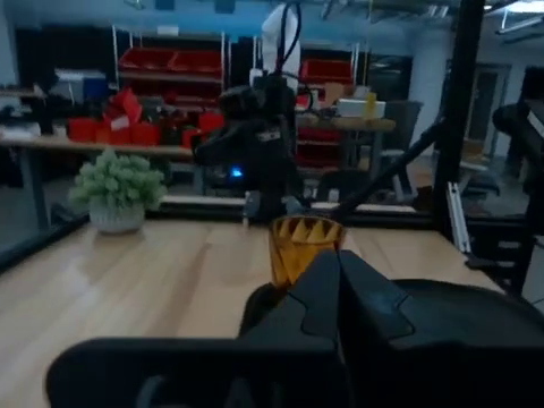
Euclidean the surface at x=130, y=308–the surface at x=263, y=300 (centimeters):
16
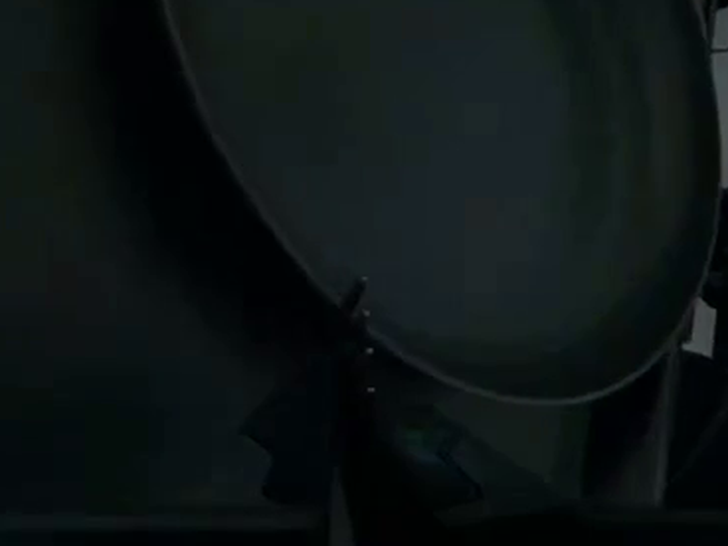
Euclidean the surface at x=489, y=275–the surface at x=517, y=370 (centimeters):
3
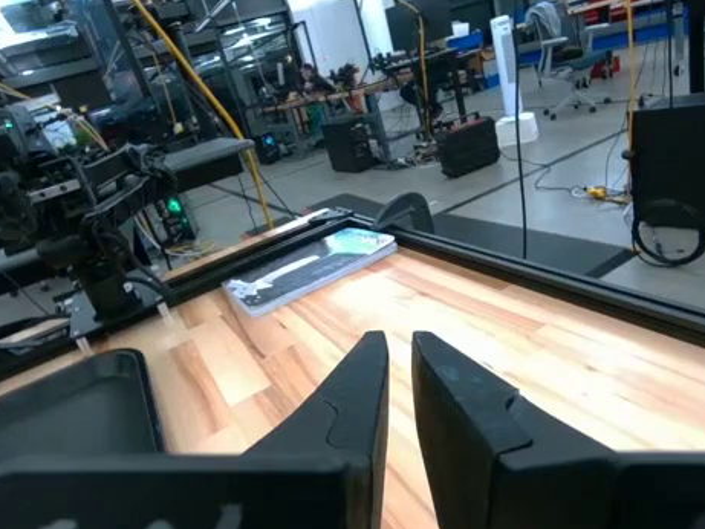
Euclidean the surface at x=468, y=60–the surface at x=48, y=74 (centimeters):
381
